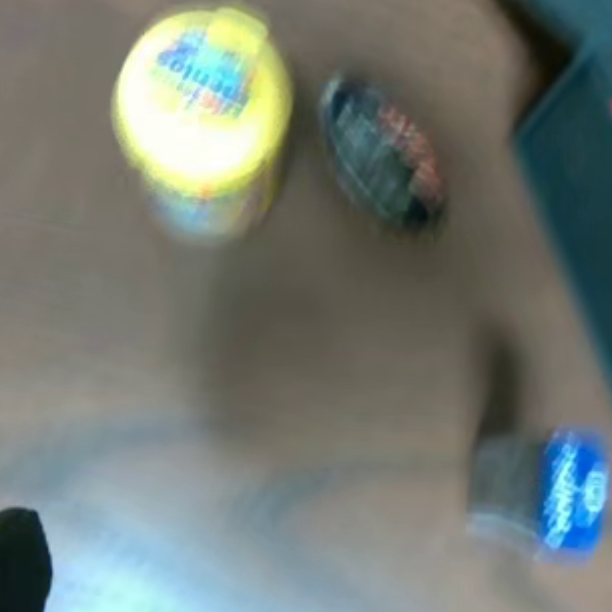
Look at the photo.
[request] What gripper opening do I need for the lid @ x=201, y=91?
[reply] ~2.3 inches
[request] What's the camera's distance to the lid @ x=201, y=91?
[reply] ~8.2 inches
